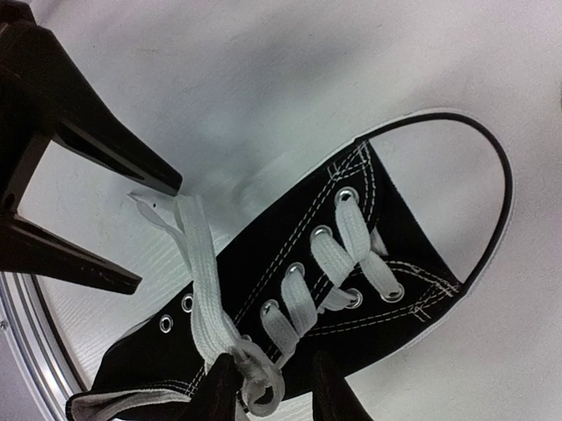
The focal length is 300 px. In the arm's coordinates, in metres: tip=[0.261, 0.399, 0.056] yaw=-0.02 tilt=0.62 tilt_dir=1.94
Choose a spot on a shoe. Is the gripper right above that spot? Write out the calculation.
Shoe: pixel (354, 265)
Where the gripper would land: (283, 359)
Error right in the picture ≈ 0.023 m
Error up in the picture ≈ 0.033 m
Picture right, in the arm's axes = (cos(yaw), sin(yaw)) = (cos(-0.02), sin(-0.02)) = (1.000, -0.020)
Picture up, in the arm's axes = (-sin(yaw), cos(yaw)) = (0.020, 1.000)
Move = error right * picture right + error up * picture up = 0.023 * (1.000, -0.020) + 0.033 * (0.020, 1.000) = (0.024, 0.033) m
Target = tip + move = (0.261, 0.399) + (0.024, 0.033) = (0.285, 0.432) m
Length of the move = sqrt(0.024^2 + 0.033^2) = 0.041 m
Lined up (within 0.02 m)? 0.041 >= 0.02, so no
